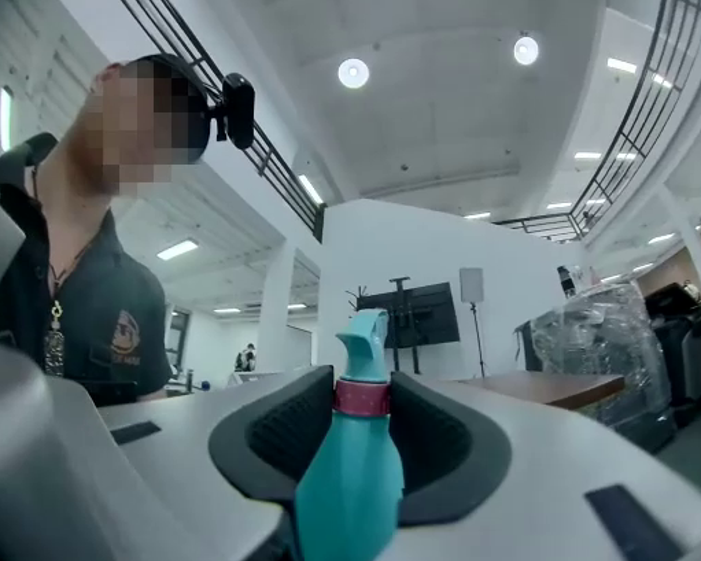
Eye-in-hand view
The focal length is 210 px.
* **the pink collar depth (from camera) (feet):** 0.3
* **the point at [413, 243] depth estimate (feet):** 8.3
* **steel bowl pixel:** not in frame
